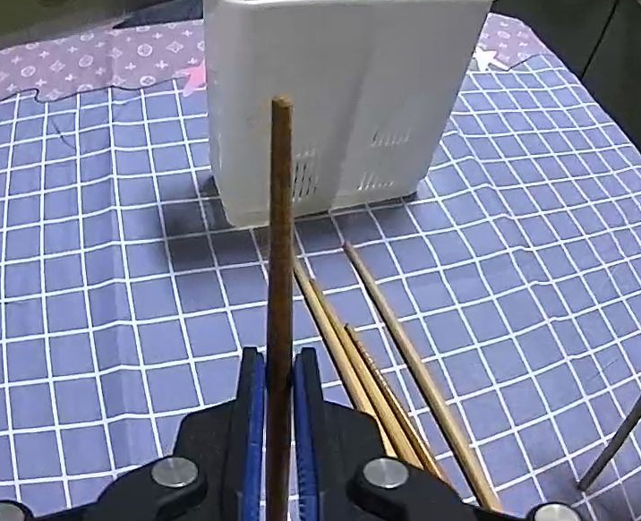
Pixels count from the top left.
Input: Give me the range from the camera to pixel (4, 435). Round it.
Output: about 24 cm
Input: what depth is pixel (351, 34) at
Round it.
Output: about 24 cm
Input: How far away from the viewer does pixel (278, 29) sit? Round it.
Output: about 22 cm
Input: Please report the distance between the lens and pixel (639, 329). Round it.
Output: about 34 cm
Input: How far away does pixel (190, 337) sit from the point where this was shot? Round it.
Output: about 29 cm
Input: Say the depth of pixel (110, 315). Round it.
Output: about 29 cm
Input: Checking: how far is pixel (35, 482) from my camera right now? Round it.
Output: about 23 cm
